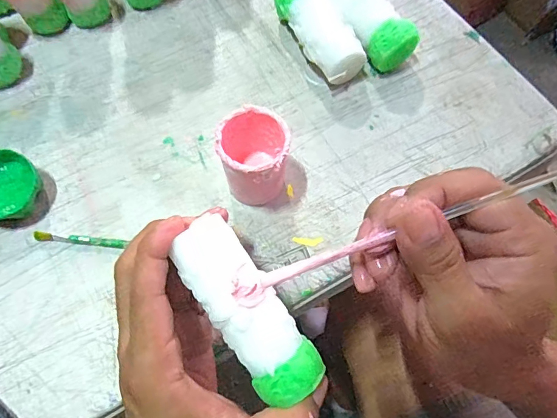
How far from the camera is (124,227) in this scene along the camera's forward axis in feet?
1.048

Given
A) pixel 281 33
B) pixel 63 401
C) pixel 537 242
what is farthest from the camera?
pixel 281 33

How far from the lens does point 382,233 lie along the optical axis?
0.673ft

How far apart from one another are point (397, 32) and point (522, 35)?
1.401 meters

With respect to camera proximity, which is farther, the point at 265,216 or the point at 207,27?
the point at 207,27

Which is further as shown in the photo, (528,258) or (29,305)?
(29,305)

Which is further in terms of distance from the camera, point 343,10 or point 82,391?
point 343,10

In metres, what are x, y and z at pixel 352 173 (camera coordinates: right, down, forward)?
(0.060, -0.029, 0.345)

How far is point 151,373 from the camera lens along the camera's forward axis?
20.4 centimetres

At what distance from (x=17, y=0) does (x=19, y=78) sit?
0.066 meters

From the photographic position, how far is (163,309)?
0.214 m

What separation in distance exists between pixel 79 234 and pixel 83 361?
0.093m

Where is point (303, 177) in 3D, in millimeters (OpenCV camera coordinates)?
(20, -25, 343)

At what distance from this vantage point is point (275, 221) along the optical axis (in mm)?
328

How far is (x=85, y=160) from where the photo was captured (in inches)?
13.67

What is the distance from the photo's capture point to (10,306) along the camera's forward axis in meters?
0.296

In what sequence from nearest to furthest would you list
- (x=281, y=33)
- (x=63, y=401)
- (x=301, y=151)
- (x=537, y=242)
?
(x=537, y=242) → (x=63, y=401) → (x=301, y=151) → (x=281, y=33)

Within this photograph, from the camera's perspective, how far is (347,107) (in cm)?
37.1

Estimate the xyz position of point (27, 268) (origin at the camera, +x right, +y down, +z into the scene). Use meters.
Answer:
(-0.189, 0.045, 0.306)

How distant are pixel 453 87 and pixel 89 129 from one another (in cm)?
32.5

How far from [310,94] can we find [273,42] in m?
0.070

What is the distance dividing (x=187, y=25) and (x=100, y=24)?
8.8cm

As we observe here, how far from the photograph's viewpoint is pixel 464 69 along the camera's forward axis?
394 mm
